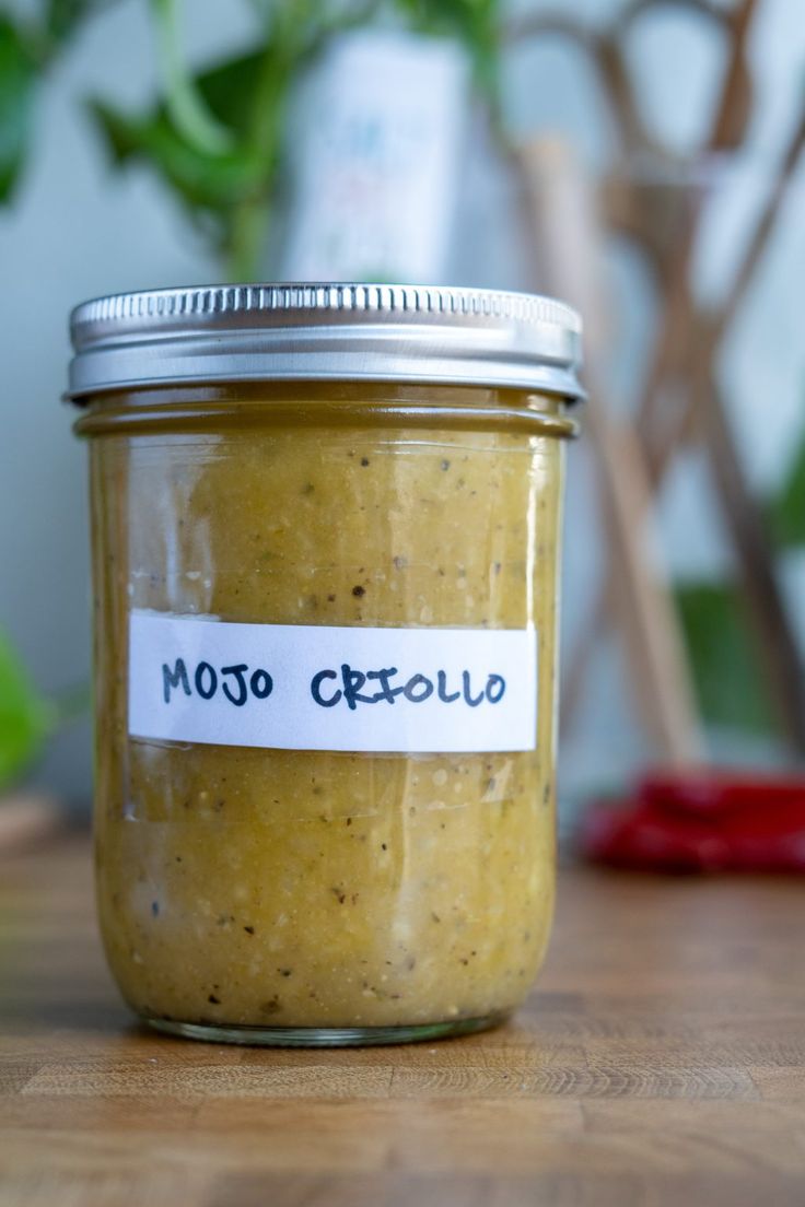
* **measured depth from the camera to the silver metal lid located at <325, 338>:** 40.5 centimetres
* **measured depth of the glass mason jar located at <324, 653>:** 40.8 centimetres
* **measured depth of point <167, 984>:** 42.2 centimetres
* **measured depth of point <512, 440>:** 42.1 centimetres
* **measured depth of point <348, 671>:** 40.8 centimetres
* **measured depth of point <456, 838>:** 41.7 centimetres
